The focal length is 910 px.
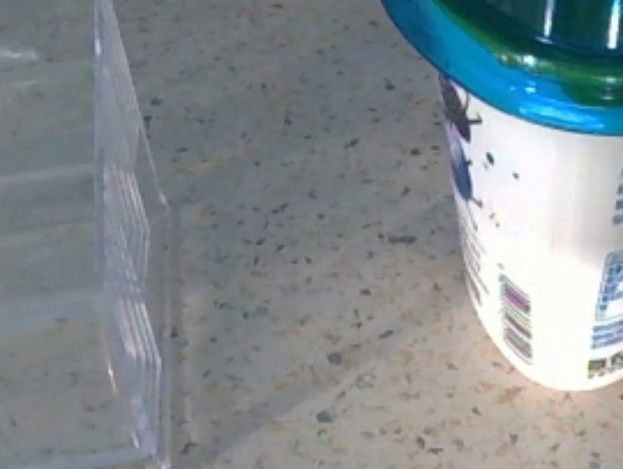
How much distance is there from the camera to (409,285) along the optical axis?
0.238 meters

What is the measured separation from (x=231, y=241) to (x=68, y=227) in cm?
4.9

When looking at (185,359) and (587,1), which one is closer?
(587,1)

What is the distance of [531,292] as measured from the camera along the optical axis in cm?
18.3

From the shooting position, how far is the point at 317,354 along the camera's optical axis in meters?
0.225

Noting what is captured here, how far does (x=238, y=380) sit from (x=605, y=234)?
0.331 feet

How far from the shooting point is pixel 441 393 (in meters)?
0.211

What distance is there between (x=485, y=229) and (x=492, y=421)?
47 mm

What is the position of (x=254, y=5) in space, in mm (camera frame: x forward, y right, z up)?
(353, -21, 87)

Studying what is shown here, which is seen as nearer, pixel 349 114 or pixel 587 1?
pixel 587 1

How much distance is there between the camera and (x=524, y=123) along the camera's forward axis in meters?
0.148

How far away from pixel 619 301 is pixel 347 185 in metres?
0.110

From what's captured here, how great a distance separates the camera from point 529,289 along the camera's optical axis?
18.4cm

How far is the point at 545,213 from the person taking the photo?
163mm

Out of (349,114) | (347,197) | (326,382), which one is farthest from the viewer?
(349,114)

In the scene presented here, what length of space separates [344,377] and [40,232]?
10.6cm

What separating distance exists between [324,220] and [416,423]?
0.075 m

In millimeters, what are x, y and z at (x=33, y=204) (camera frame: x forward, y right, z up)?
(280, -82, 9)

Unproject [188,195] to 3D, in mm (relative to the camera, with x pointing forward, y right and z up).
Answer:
(275, -36, 11)

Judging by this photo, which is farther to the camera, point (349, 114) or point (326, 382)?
point (349, 114)

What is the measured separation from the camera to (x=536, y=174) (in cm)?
15.7

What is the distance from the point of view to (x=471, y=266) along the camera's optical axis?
20.7 cm

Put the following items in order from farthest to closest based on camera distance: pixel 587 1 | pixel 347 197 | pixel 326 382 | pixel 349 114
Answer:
1. pixel 349 114
2. pixel 347 197
3. pixel 326 382
4. pixel 587 1
